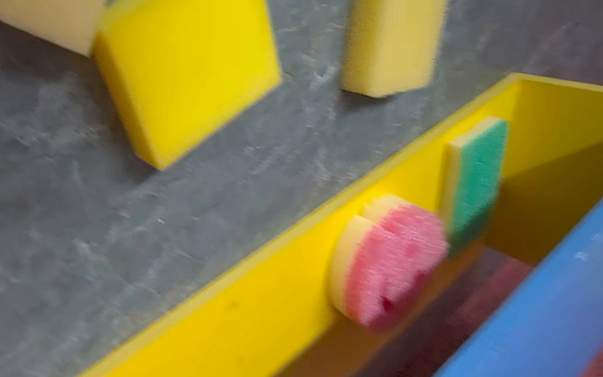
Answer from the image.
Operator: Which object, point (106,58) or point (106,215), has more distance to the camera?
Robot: Point (106,215).
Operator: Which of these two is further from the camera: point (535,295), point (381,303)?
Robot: Point (381,303).
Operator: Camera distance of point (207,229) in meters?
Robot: Roughly 0.281 meters.
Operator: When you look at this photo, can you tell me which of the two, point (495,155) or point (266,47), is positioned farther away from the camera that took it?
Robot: Point (495,155).
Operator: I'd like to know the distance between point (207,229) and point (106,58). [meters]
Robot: Roughly 0.128 meters.
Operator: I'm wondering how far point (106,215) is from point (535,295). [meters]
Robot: Roughly 0.236 meters.
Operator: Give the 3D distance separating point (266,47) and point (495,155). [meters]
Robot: Roughly 0.302 meters.
